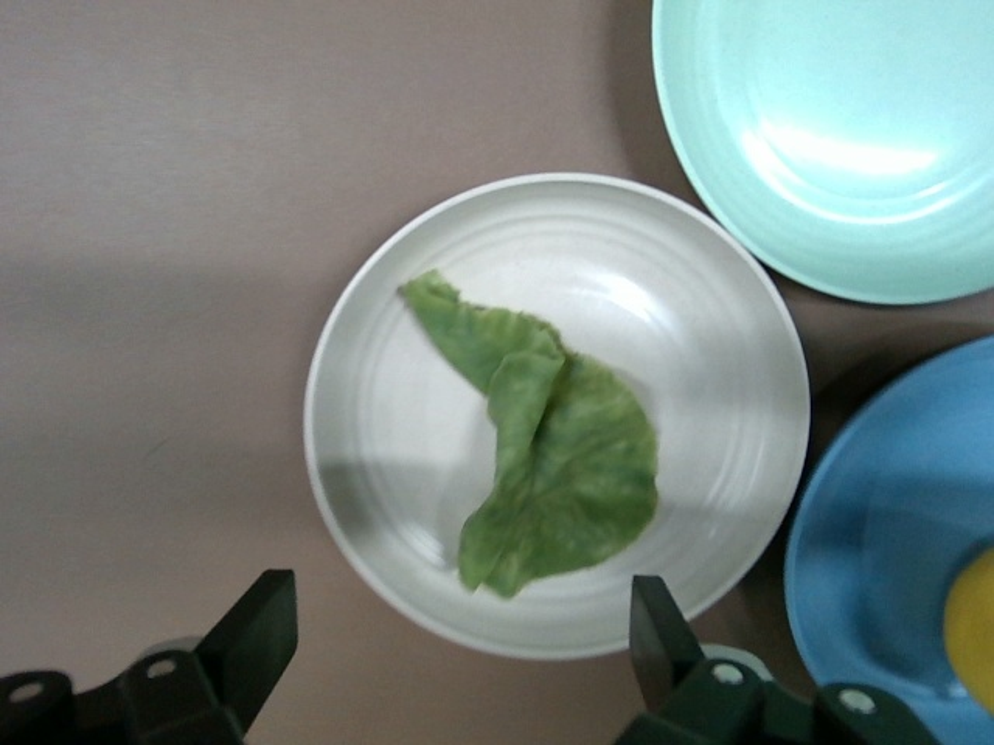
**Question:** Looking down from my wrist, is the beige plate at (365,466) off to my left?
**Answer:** Yes

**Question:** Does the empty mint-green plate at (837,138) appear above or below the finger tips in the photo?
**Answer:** Above

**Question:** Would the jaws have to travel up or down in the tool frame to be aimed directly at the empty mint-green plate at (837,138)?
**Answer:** Up

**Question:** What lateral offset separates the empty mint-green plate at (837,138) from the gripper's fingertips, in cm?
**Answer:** 14.0 centimetres to the right

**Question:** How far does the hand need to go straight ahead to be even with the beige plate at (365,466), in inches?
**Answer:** 3.6 inches

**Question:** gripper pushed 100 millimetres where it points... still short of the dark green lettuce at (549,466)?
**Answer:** No

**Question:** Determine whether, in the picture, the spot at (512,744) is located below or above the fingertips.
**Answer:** Below

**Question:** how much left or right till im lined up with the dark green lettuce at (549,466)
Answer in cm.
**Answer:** 2.9 centimetres to the right

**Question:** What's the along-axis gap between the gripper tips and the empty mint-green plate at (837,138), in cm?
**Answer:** 8.0 centimetres

